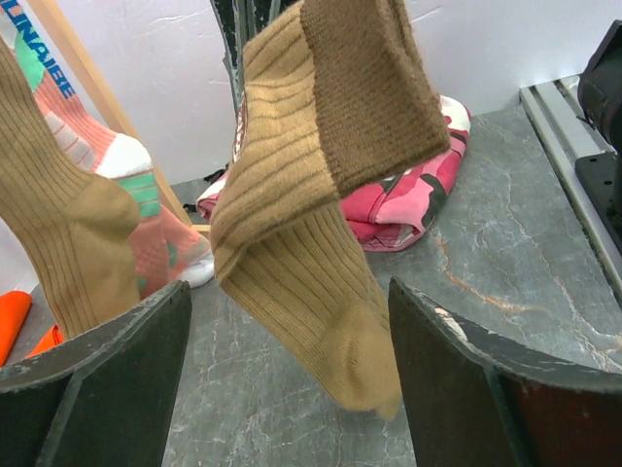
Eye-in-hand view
(1) I need the depth offset of pixel [533, 119] relative to pixel [546, 359], please. Roughly is fine.
Solution: About 44 centimetres.
(2) How far is pixel [120, 213] beyond pixel [261, 274] as seen from the camera? Roughly is fine.
Solution: About 15 centimetres.
(3) What distance is pixel [483, 230] from the camera at? Roughly is fine.
Solution: About 40 centimetres.
(4) Check if pixel [235, 32] is closer to camera than pixel [571, 309]. Return a boolean.
Solution: True
(5) how far is it pixel [533, 119] to pixel [120, 213]
Roughly is fine.
Solution: About 48 centimetres.
